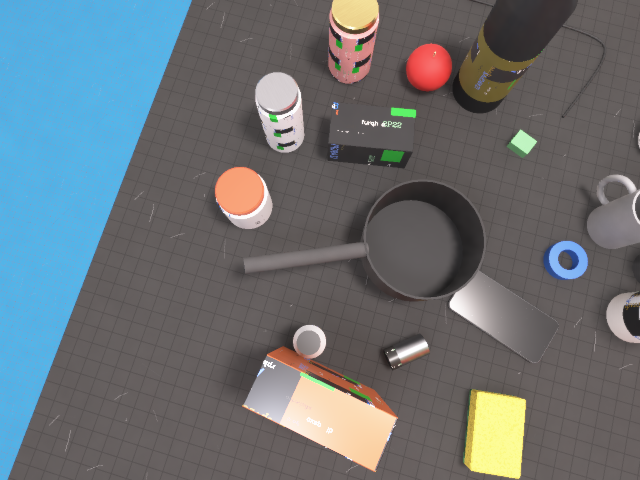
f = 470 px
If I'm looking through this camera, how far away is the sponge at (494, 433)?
65.8 cm
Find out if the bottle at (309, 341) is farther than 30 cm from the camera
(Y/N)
Y
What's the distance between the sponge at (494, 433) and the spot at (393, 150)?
42.8 cm
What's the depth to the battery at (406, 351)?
68.4 cm
